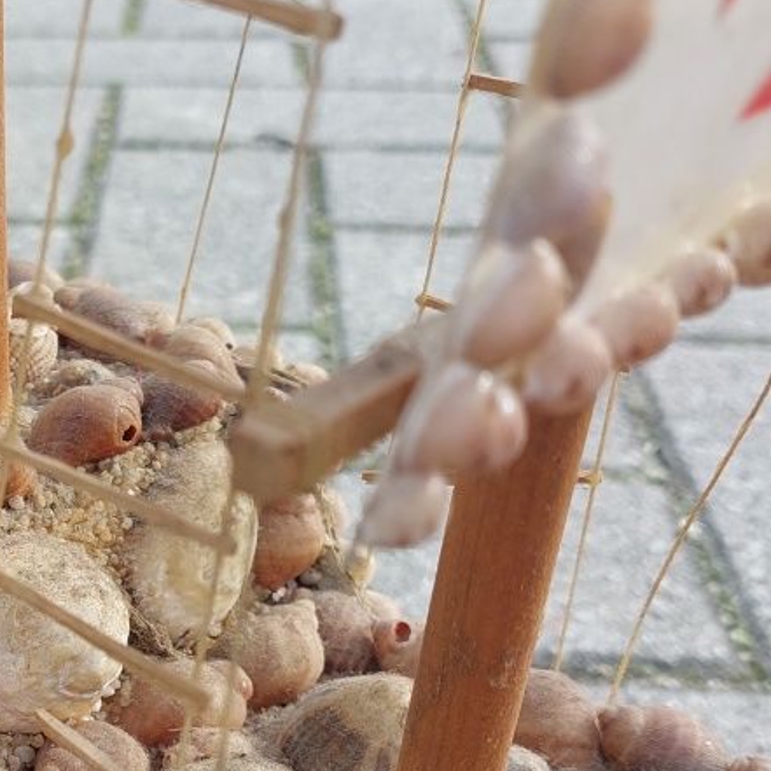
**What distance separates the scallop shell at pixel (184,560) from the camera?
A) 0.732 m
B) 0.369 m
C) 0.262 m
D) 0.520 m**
B

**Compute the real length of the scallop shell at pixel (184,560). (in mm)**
30 mm

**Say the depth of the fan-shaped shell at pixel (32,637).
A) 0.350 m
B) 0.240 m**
A

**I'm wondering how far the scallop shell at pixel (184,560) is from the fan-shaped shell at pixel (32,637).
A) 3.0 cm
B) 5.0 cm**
A

